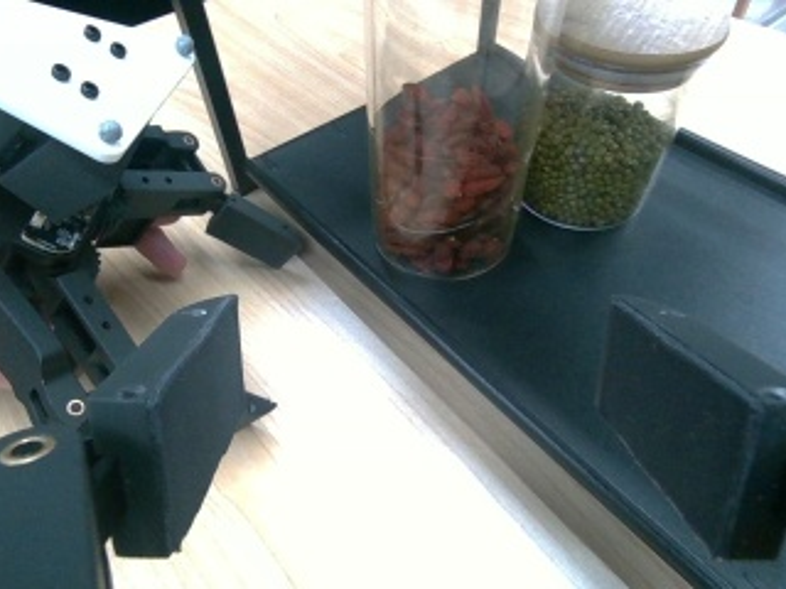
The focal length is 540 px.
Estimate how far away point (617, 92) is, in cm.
19.9
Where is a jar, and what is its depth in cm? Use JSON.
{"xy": [453, 89], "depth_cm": 16.8}
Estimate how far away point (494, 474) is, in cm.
19.4
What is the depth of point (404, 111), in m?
0.180
